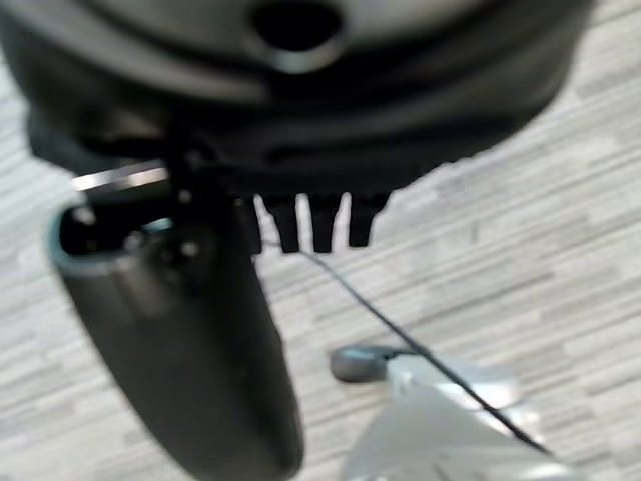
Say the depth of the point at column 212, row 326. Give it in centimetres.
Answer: 6.5
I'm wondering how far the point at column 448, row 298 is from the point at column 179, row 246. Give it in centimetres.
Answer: 57.5
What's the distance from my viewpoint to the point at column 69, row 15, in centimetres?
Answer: 3.6
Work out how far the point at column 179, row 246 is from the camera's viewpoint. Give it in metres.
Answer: 0.060
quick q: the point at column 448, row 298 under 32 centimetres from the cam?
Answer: No
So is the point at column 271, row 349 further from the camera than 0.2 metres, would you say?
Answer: No
